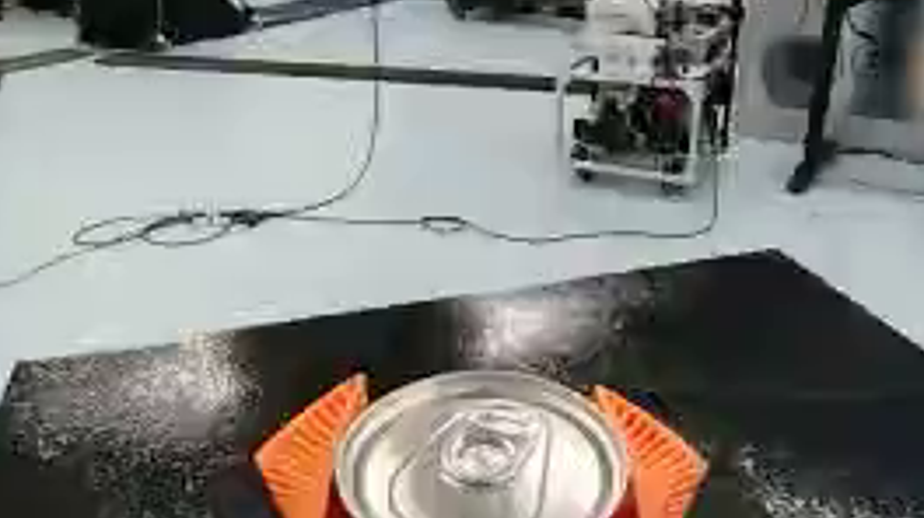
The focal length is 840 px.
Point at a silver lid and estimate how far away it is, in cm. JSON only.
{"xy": [470, 470], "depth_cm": 15.3}
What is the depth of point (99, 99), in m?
4.07
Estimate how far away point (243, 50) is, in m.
5.10
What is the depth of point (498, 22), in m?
5.82
